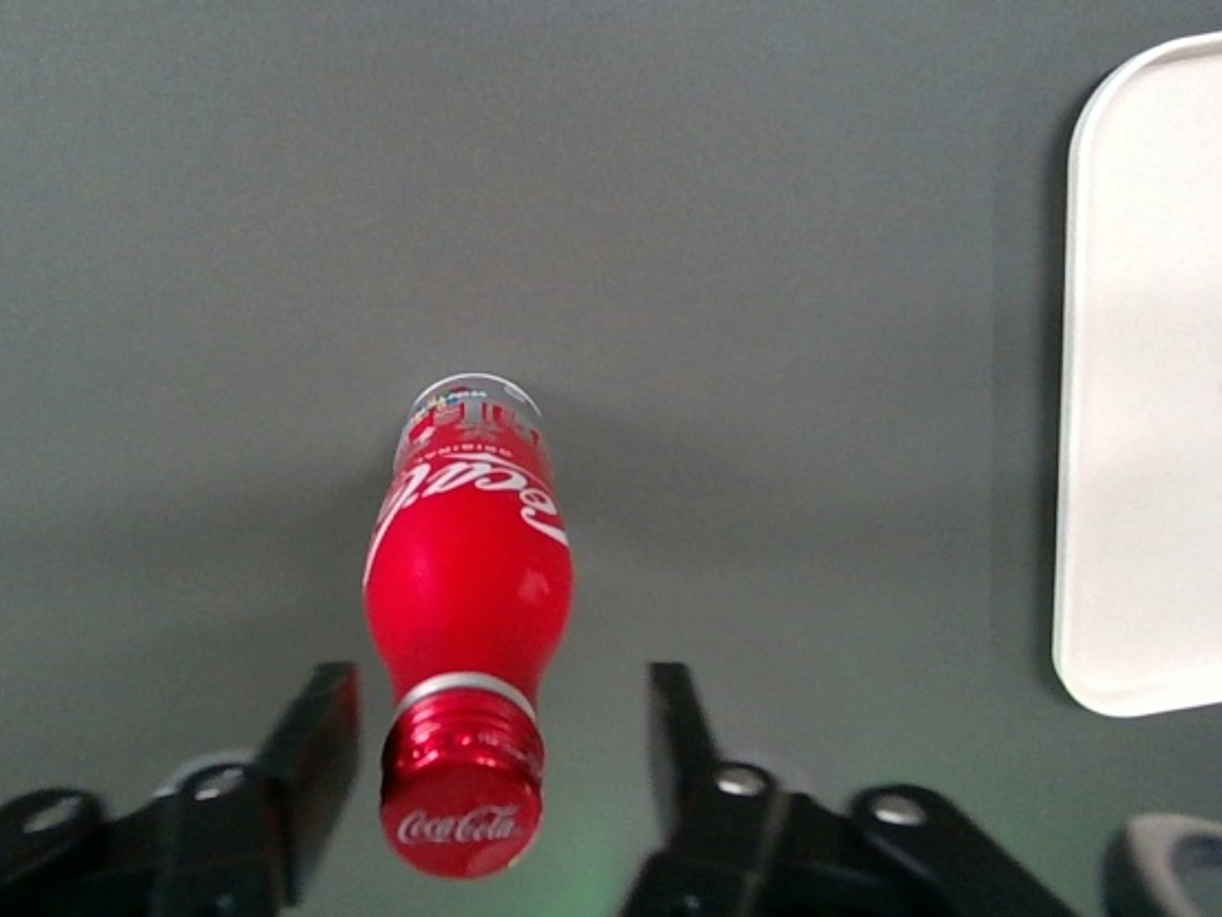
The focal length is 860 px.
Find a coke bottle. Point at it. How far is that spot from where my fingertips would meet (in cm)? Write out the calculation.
Where the fingertips would meet: pixel (491, 702), depth ≈ 15.5 cm
Coke bottle: pixel (469, 580), depth ≈ 16.5 cm
Forward = object depth − fingertip depth = 16.5 − 15.5 = 1.0 cm
Right of the fingertips ≈ -0.5 cm
Down from the fingertips ≈ -2.0 cm
Straight-line distance = √(forward² + right² + down²) = √(1.0² + (-0.5)² + (-2.0)²) = 2.3 cm
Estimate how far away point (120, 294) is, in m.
0.284
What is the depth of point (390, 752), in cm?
13.5
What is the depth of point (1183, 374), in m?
0.319
